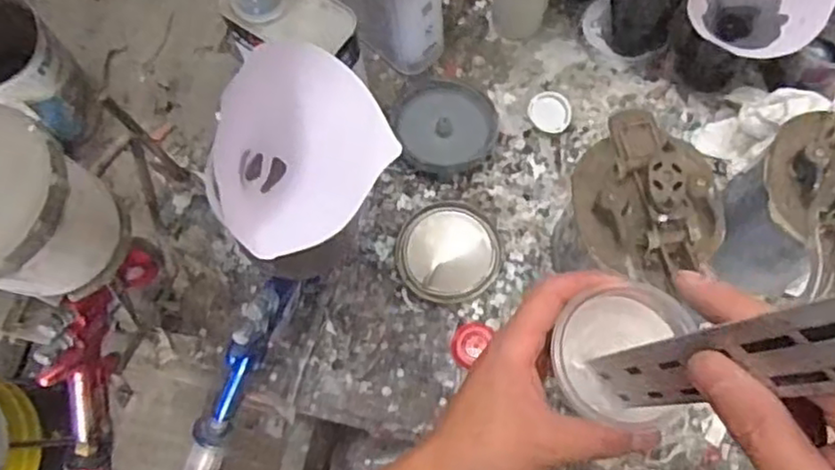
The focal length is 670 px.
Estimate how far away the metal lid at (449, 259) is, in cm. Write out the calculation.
Endpoints: (394, 252), (503, 252)
Real size ≈ 10.3 cm
Size in pixels = 503 - 394 = 109 px
Depth = focal length · real size / size in pixels = 670 · 10.3 / 109 = 63.3 cm
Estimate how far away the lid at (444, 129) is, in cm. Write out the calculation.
Endpoints: (392, 127), (497, 127)
Real size ≈ 10.6 cm
Size in pixels = 497 - 392 = 105 px
Depth = focal length · real size / size in pixels = 670 · 10.6 / 105 = 67.6 cm
